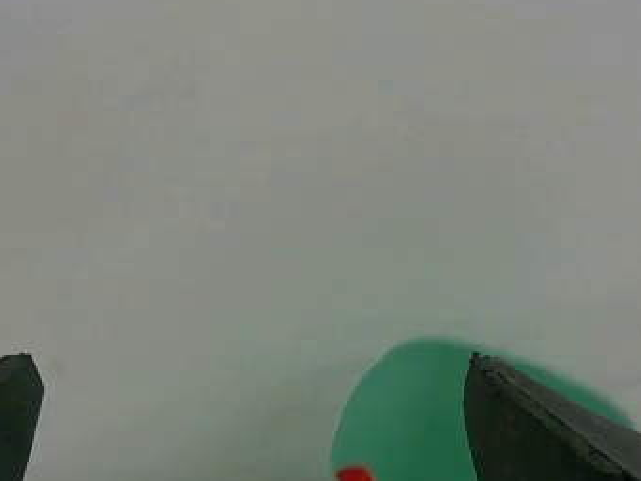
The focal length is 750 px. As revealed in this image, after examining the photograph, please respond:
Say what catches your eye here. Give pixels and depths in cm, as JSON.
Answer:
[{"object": "back wall", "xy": [235, 50], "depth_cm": 52.4}]

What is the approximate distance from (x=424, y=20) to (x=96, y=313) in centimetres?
34.6

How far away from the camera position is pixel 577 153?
62.6cm

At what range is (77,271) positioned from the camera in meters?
0.59

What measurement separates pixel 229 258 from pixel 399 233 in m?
0.14

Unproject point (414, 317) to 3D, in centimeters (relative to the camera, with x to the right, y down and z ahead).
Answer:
(8.5, 7.1, 68.3)

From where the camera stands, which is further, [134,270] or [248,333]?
[248,333]

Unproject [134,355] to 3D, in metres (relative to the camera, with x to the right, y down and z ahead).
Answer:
(-0.163, 0.101, 0.643)

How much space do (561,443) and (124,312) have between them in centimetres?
55.5

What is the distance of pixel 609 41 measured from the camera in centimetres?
57.8

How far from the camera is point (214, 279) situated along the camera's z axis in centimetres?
61.8

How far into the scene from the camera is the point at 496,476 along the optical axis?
0.424 ft

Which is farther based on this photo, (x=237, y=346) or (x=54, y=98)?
(x=237, y=346)

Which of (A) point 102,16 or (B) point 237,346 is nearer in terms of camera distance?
(A) point 102,16

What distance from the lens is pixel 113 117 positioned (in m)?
0.53

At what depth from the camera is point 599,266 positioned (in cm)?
69.4

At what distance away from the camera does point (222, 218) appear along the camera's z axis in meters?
0.59

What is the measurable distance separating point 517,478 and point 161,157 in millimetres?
471
